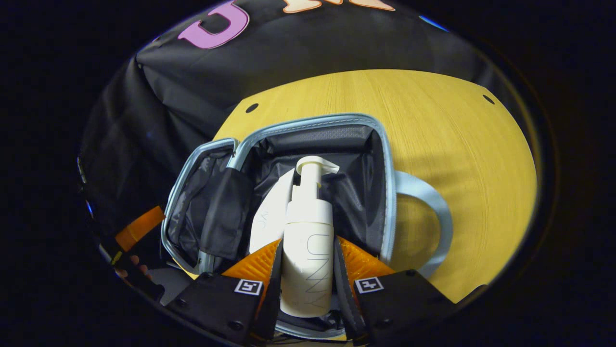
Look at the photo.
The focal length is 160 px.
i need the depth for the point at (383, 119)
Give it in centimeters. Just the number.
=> 25.7
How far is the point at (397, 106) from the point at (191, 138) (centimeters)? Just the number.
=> 84.5
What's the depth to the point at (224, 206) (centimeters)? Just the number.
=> 20.0
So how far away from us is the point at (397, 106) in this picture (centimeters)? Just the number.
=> 26.2
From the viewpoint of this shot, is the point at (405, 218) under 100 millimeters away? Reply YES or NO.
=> NO
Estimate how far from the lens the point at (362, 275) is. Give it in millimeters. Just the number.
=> 74
